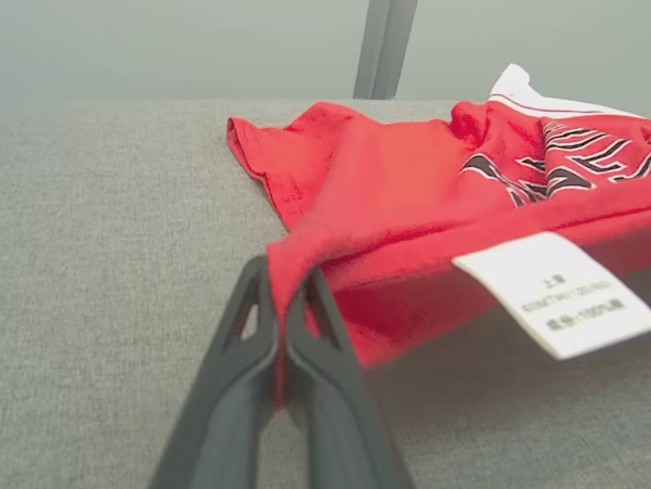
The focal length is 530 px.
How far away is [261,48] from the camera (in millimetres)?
710

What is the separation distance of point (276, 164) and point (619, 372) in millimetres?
209

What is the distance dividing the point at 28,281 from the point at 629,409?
0.27 metres

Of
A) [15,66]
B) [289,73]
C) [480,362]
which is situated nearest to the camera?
[480,362]

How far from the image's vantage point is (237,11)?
26.45 inches

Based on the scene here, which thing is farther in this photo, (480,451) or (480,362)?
(480,362)

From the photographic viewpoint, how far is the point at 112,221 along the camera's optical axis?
0.27m

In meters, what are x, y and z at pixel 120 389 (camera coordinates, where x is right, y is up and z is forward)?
(-0.078, -0.056, 0.196)

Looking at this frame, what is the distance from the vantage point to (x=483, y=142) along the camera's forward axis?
380 mm

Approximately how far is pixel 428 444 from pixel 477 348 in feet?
0.18

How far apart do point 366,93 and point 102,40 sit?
1.245 ft

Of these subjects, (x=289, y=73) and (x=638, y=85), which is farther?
(x=638, y=85)

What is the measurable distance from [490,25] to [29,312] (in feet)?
2.54

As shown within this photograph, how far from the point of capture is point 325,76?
766 millimetres

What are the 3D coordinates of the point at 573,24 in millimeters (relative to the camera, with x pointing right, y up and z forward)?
(372, 333, 839)

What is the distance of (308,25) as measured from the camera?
71.2 centimetres

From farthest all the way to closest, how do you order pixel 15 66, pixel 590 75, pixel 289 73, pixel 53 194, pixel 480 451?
pixel 590 75 → pixel 289 73 → pixel 15 66 → pixel 53 194 → pixel 480 451

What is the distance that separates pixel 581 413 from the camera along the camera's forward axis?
0.23 meters

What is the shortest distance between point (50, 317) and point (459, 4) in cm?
73.1

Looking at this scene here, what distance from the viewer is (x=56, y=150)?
0.33 meters

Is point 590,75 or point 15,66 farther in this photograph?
point 590,75

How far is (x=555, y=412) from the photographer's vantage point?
0.730 feet

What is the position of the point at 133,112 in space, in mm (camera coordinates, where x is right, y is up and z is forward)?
(-147, 102, 392)
